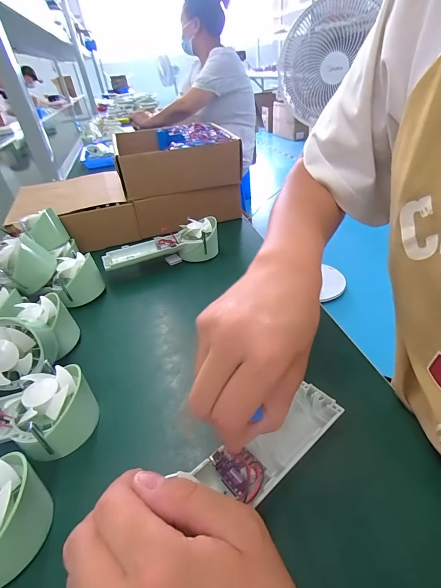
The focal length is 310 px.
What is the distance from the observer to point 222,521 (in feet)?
0.482

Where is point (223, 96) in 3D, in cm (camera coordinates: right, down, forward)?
(1.4, -98.1, 152.3)

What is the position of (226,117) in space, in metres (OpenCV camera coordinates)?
(0.028, -0.903, 1.572)

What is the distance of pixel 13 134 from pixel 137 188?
2.336m

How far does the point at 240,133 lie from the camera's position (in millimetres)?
1671

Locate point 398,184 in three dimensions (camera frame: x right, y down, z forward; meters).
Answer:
(0.133, -0.082, 0.230)

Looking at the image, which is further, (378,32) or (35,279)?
(35,279)

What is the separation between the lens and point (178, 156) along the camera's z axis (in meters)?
0.486

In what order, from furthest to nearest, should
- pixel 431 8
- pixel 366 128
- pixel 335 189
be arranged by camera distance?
1. pixel 335 189
2. pixel 366 128
3. pixel 431 8

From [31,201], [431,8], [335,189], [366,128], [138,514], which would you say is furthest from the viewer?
[31,201]

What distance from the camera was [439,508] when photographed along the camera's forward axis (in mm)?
220

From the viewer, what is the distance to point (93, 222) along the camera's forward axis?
0.505 metres

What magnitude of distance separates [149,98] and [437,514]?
9.494 feet

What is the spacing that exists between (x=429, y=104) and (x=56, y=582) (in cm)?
38.3

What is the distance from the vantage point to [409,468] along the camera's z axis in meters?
0.244

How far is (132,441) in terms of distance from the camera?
0.823 ft

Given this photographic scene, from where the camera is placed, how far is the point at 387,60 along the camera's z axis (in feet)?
0.715

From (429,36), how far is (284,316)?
198 mm

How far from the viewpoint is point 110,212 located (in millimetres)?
504

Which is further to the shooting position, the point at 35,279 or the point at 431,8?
the point at 35,279

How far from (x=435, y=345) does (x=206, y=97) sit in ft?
5.407

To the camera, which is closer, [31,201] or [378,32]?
[378,32]

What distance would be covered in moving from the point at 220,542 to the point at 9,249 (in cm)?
37.4
